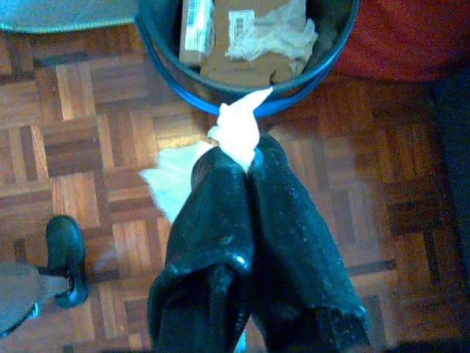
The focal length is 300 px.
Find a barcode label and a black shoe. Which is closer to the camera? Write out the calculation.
Barcode label: pixel (242, 18), depth ≈ 50.9 cm
Black shoe: pixel (66, 246), depth ≈ 62.2 cm
Depths: 50.9 < 62.2
Closer to the camera: barcode label
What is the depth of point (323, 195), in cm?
67.3
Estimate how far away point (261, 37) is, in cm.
49.8
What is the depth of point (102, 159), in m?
0.664
